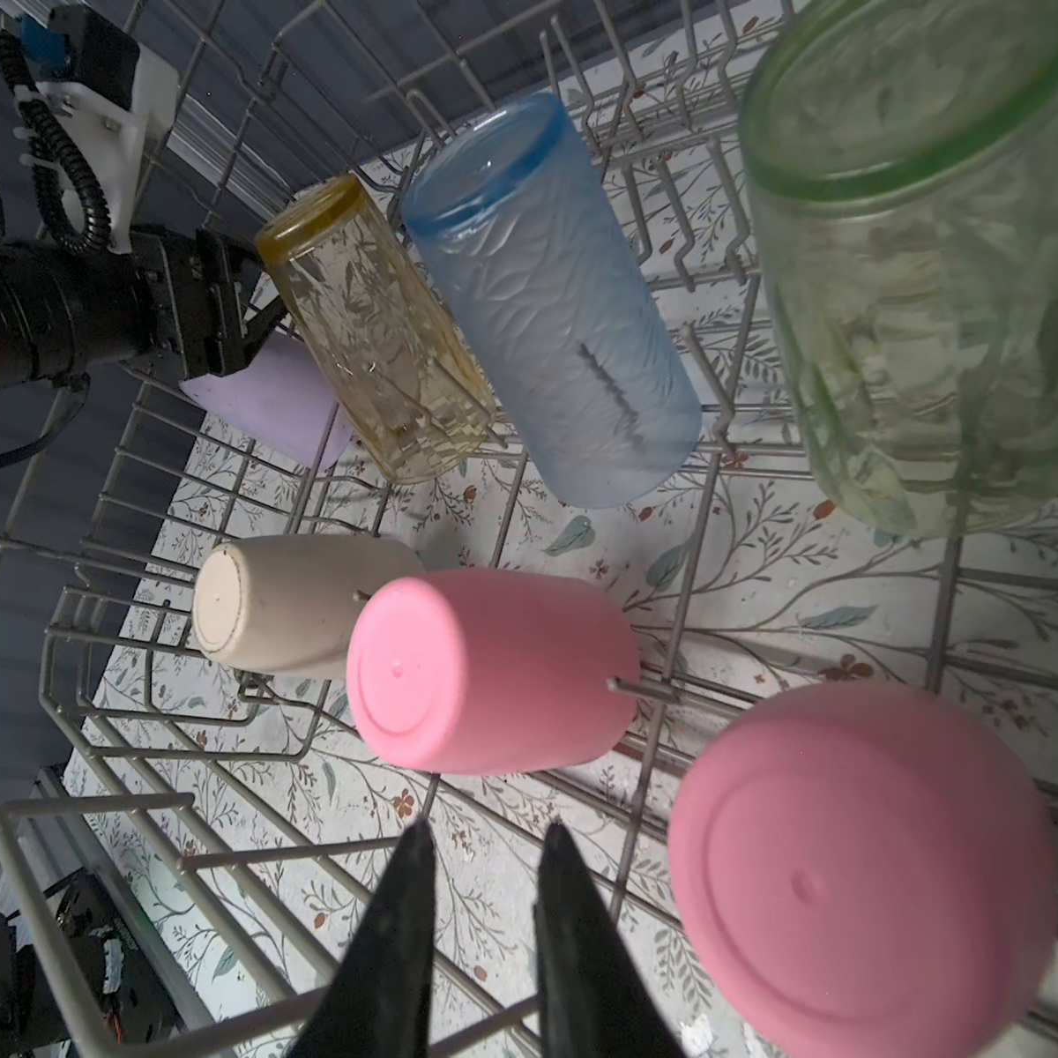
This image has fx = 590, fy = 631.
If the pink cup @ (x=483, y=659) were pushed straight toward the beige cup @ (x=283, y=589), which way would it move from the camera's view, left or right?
left

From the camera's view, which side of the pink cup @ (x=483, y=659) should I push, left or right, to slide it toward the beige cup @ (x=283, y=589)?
right

